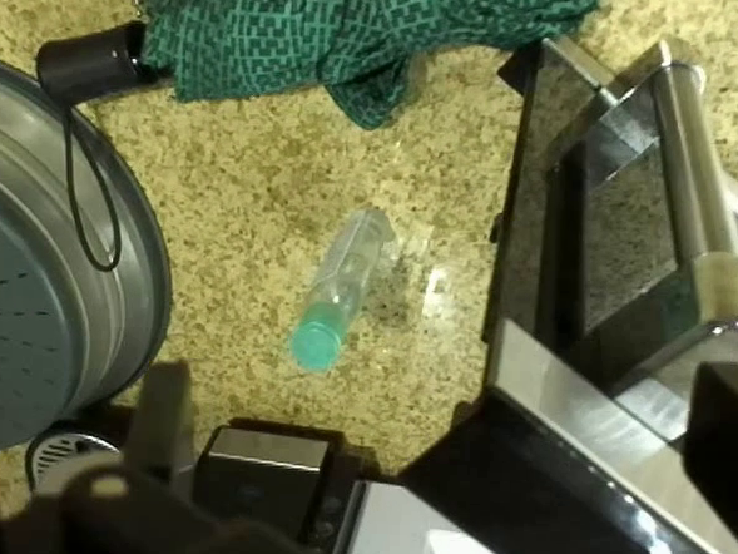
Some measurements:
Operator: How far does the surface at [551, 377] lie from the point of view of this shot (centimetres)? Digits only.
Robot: 20.6
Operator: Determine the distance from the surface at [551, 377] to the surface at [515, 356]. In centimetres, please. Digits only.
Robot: 1.0
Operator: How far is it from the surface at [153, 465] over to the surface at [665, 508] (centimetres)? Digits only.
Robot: 12.1
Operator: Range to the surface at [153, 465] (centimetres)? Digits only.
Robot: 12.2
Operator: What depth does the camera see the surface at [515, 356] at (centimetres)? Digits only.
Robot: 20.2
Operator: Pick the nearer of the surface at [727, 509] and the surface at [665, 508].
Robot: surface at [727, 509]
